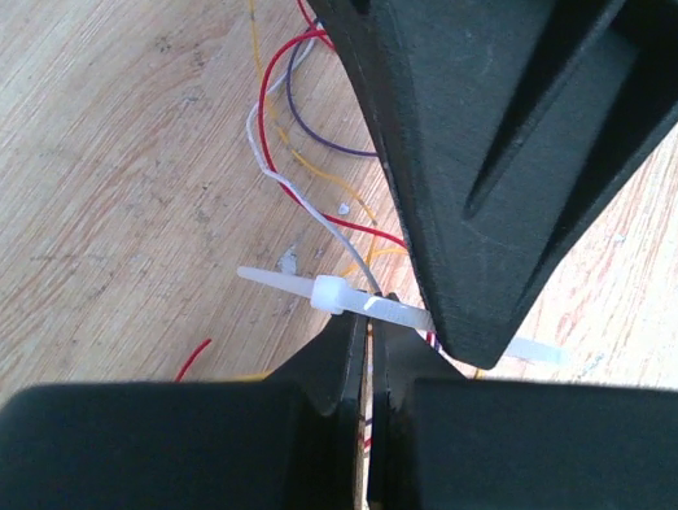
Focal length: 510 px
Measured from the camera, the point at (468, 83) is 0.09 metres away.
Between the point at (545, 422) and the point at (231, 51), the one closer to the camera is the point at (545, 422).
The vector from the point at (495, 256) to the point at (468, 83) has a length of 0.03 metres.
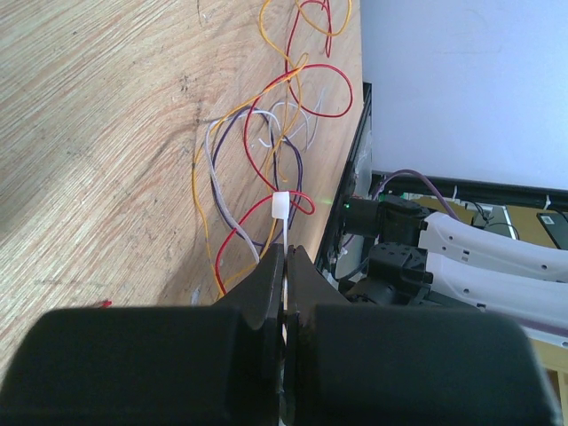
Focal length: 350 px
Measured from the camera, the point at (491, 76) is 0.64 metres away.
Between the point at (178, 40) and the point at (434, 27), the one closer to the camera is the point at (178, 40).
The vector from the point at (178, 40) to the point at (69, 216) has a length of 0.10 metres.
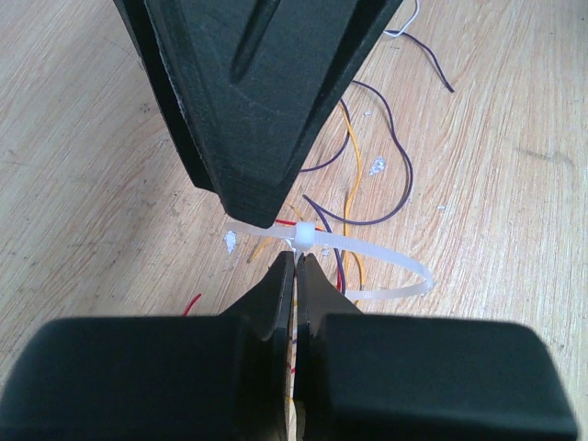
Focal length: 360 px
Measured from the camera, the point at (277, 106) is 0.08 metres away.
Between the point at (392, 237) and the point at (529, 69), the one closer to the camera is the point at (392, 237).
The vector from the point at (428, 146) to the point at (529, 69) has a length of 0.12 metres.
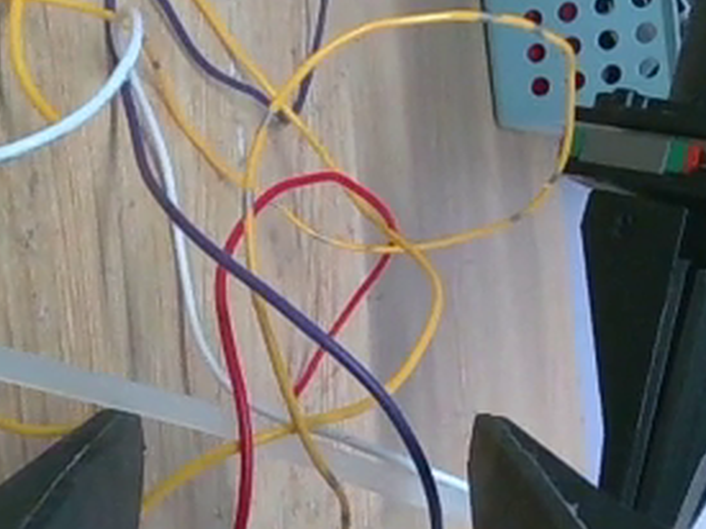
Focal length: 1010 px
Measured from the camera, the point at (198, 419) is 0.21 metres away.
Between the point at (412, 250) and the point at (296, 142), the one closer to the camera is the point at (296, 142).
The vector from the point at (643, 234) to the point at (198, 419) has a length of 0.10 metres.
